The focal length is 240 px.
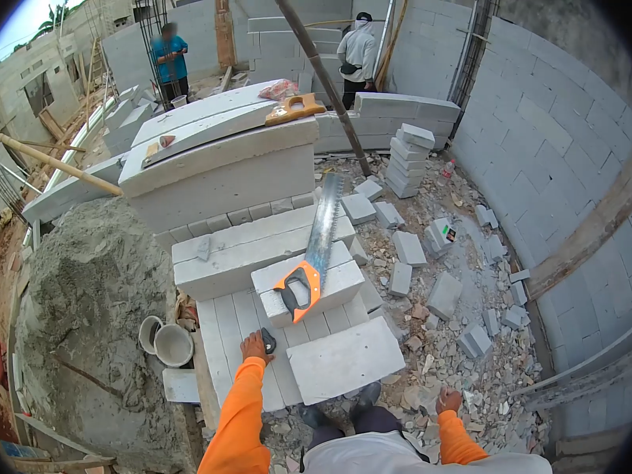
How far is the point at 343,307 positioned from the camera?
85.3 cm

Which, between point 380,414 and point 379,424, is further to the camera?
point 380,414

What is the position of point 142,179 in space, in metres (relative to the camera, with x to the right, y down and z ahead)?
(-0.480, -0.163, 0.536)

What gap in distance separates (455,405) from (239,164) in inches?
36.76

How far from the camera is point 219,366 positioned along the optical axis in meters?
0.707

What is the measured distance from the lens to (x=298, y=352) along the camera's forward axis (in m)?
0.688

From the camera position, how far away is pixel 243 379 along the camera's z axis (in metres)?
0.482

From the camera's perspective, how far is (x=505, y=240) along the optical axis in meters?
1.792

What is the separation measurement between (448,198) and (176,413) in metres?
2.749

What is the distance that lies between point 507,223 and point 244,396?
2410mm

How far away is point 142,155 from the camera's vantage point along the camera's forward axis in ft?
1.802

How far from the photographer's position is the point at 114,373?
1.112 meters

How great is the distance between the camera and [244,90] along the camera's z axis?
0.753m

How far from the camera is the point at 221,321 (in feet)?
2.595

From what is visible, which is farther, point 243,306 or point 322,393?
point 243,306

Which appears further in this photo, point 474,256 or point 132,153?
point 474,256

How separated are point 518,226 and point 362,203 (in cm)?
150.2

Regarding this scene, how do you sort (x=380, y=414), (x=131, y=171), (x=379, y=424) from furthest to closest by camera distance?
(x=380, y=414) > (x=379, y=424) > (x=131, y=171)

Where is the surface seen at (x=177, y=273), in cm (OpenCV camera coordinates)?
(-43.0, 11.2, 66.5)

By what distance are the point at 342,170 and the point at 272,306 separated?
1815 mm

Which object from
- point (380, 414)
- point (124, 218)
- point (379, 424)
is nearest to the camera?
point (379, 424)

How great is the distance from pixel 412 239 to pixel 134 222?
2163mm

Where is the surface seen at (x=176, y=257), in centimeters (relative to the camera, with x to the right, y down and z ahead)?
(-44.8, 6.3, 69.1)
